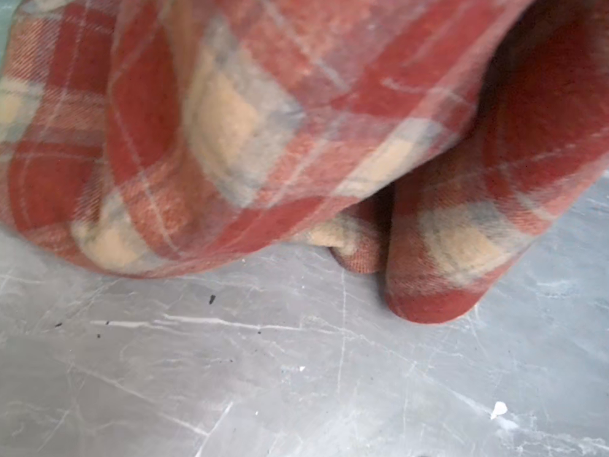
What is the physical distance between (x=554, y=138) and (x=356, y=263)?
130 millimetres

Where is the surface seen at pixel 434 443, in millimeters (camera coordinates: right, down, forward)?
(74, 119, 257)

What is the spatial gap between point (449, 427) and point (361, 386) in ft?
0.190

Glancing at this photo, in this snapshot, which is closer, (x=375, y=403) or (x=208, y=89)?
(x=208, y=89)

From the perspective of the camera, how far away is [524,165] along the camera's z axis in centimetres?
17.6

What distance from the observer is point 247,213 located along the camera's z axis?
149mm

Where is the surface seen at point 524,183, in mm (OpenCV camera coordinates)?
(82, -16, 180)

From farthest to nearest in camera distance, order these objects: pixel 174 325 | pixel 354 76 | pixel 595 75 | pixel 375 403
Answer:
pixel 375 403
pixel 174 325
pixel 595 75
pixel 354 76

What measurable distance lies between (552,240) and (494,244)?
0.549ft

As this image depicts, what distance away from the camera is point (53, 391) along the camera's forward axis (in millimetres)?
196

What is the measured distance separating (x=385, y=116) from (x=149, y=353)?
0.559 ft

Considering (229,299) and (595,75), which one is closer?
(595,75)

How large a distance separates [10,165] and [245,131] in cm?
15.7

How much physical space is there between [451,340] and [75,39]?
0.941ft

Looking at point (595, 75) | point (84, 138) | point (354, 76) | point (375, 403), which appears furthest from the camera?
point (375, 403)

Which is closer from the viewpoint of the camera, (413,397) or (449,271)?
(449,271)

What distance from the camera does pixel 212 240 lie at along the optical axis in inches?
6.28

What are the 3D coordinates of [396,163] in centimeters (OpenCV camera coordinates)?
(3.2, -2.2, 16.2)

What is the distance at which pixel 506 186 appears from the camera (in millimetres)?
185

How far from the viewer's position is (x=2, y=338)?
7.69 inches

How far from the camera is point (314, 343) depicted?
0.254 metres

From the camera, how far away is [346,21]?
0.349 feet

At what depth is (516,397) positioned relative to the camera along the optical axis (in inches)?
11.29
